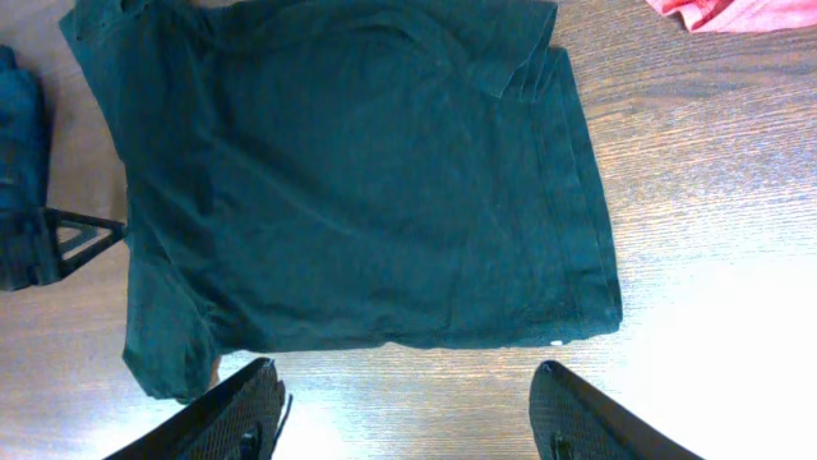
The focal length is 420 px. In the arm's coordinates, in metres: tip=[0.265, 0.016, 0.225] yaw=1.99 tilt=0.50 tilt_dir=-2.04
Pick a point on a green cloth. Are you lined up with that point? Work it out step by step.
Green cloth: pixel (352, 139)
Where the gripper would land: (506, 262)
Error right in the picture ≈ -0.128 m
Error up in the picture ≈ 0.099 m
Picture right, in the arm's axes = (cos(yaw), sin(yaw)) = (cos(1.99), sin(1.99)) = (-0.407, 0.913)
Picture up, in the arm's axes = (-sin(yaw), cos(yaw)) = (-0.913, -0.407)
Move = error right × picture right + error up × picture up = -0.128 × (-0.407, 0.913) + 0.099 × (-0.913, -0.407) = (-0.038, -0.157) m
New position = tip + move = (0.265, 0.016) + (-0.038, -0.157) = (0.227, -0.141) m
Length of the move = √((-0.038)² + (-0.157)²) = 0.162 m
Lined up (within 0.02 m)? 0.162 ≥ 0.02, so no
